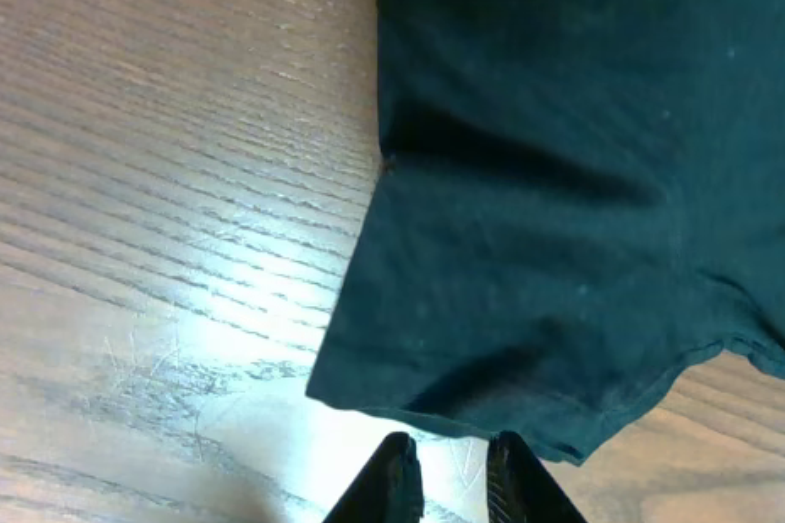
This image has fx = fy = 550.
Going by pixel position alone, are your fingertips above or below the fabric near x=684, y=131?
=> below
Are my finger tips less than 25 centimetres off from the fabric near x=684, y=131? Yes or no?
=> yes
